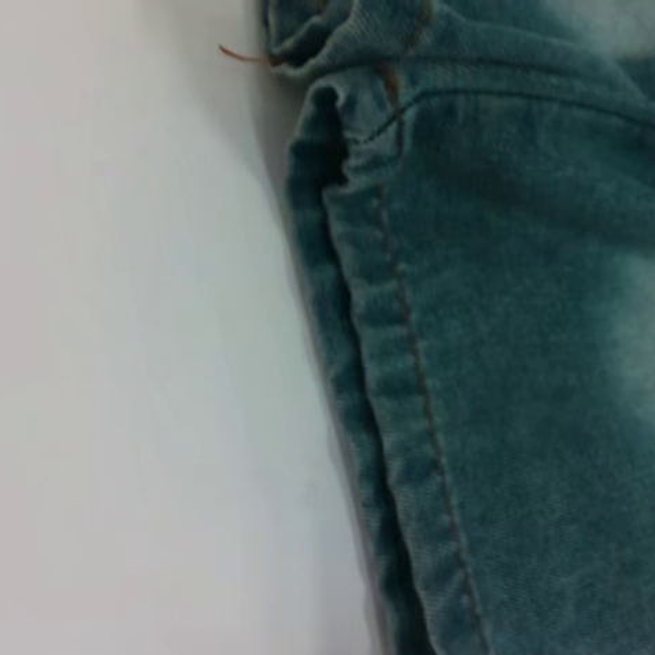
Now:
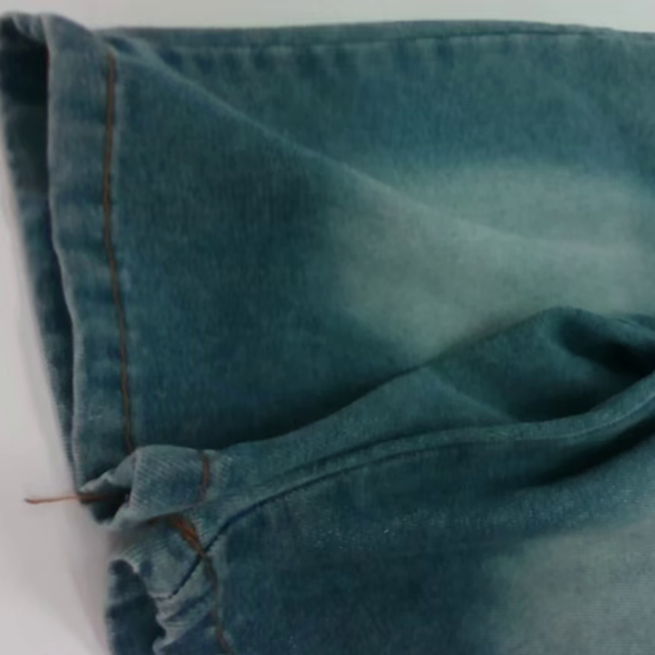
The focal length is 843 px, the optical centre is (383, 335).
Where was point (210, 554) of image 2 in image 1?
[403, 117]
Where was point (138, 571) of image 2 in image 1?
[341, 103]
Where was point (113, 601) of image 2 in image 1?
[302, 136]
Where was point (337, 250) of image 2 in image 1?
out of view
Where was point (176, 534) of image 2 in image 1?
[381, 82]
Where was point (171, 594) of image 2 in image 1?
[367, 139]
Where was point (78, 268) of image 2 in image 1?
out of view
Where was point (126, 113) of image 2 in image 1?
out of view
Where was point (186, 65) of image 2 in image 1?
out of view
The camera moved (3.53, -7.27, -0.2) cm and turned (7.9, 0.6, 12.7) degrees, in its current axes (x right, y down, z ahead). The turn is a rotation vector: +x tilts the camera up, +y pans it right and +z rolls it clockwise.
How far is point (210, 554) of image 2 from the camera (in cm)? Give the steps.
In image 1: (403, 117)
Lens distortion: small
Without the rotation = (403, 117) rotated by (-7.9, -0.6, -12.7) degrees = (359, 238)
Parallax in y = 238 - 554 = -316 px
Pixels from centre = 238 - 335 = -97 px
Depth = (focal length * move down - pixels from centre * move ahead) / parallax = (843 * (-7.27) - (-97) * (-0.2)) / (-316) = (-6128.61 - 19.4) / (-316) = -6148.01 / (-316) = 19.5 cm
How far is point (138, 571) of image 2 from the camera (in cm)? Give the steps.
In image 1: (341, 103)
Lens distortion: small
Without the rotation = (341, 103) rotated by (-7.9, -0.6, -12.7) degrees = (297, 238)
Parallax in y = 238 - 571 = -333 px
Pixels from centre = 238 - 335 = -97 px
Depth = (focal length * move down - pixels from centre * move ahead) / parallax = (843 * (-7.27) - (-97) * (-0.2)) / (-333) = (-6128.61 - 19.4) / (-333) = -6148.01 / (-333) = 18.5 cm
